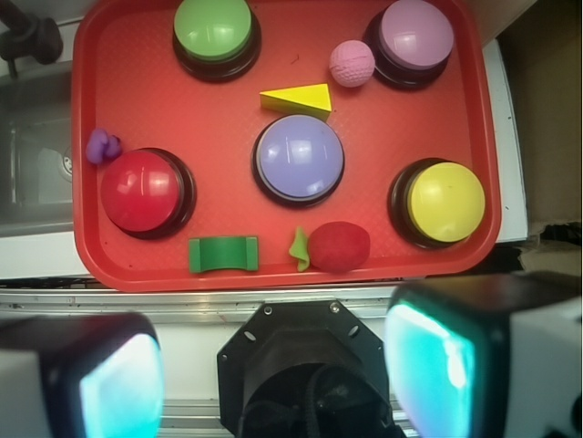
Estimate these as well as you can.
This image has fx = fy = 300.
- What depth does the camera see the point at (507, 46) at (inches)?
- Its depth is about 12.1 in.
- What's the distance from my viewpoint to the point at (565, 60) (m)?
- Estimated at 0.247 m.
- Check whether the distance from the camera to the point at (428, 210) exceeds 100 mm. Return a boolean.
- True
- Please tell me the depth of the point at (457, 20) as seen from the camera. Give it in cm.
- Somewhere near 28.9 cm.
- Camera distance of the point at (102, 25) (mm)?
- It's about 292 mm away.
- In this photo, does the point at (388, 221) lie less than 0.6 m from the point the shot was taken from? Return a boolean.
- True
